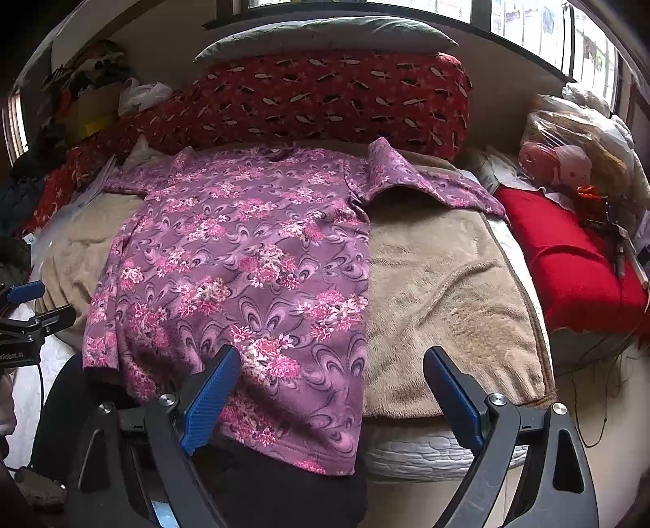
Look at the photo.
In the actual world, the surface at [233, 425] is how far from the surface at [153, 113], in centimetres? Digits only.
97
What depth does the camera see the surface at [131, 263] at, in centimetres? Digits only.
30
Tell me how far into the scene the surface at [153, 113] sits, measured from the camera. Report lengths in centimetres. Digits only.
58
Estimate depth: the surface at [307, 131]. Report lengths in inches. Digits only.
25
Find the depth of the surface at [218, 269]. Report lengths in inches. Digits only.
11
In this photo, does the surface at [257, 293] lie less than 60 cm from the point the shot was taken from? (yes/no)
yes
